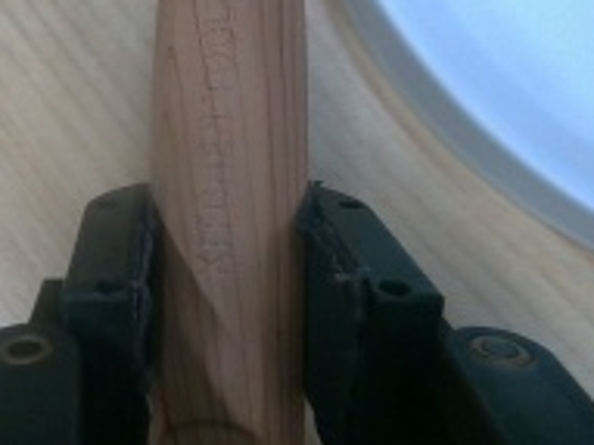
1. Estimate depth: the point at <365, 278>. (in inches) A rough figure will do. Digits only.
3
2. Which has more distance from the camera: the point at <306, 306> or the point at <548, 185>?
point at <548, 185>
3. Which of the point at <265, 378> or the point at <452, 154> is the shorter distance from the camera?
point at <265, 378>
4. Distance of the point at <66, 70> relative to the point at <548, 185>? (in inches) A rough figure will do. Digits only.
4
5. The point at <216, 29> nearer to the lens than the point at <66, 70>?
Yes.
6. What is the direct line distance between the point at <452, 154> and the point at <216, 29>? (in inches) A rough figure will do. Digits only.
3
